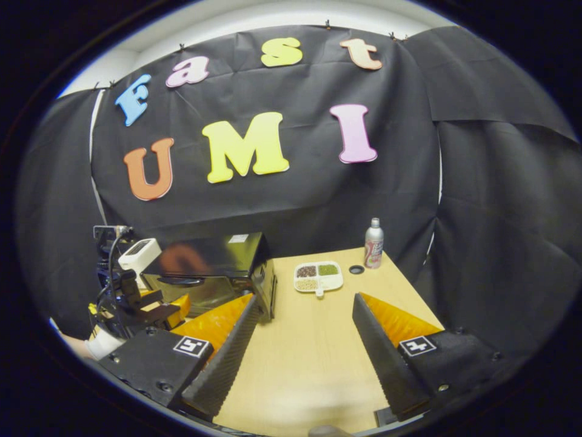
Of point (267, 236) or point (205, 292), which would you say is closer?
point (205, 292)

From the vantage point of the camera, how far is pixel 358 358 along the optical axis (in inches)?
12.00

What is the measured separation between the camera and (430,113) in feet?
2.124

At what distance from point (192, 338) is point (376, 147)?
2.956ft

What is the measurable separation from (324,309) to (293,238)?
433mm

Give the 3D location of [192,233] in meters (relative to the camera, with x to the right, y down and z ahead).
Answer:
(-0.464, 0.076, 0.831)

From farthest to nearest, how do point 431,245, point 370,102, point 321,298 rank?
point 431,245 > point 370,102 > point 321,298

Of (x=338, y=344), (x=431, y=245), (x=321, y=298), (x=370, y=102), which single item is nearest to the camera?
(x=338, y=344)

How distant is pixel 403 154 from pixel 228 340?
3.121 ft

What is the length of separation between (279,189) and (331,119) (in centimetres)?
41.1

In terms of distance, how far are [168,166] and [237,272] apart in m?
0.683

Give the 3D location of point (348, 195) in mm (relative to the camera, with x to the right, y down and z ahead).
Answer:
(246, -112, 811)

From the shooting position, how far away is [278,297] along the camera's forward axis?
0.563 metres

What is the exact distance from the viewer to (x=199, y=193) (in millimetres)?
788

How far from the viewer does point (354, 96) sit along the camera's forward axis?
26.59 inches

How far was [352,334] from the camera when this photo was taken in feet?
1.250

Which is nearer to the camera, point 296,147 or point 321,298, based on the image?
point 321,298

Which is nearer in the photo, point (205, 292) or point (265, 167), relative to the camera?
point (205, 292)

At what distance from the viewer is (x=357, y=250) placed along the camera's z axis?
0.770m

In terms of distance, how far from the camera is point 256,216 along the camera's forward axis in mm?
836

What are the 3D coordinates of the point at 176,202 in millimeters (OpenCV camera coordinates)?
(-534, -86, 788)

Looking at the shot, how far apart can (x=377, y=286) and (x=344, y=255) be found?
0.768 ft

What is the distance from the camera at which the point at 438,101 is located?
56.1 centimetres
